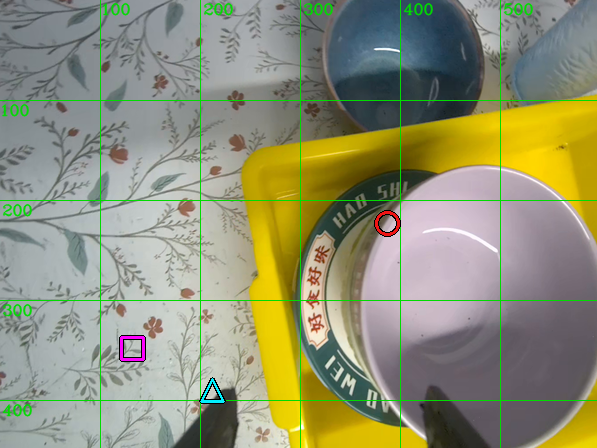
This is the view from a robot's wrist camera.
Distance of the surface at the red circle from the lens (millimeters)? 157 mm
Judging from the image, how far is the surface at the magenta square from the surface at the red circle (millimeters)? 253 mm
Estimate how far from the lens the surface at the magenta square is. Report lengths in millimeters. 279 mm
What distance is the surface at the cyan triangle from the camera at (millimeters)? 278 mm
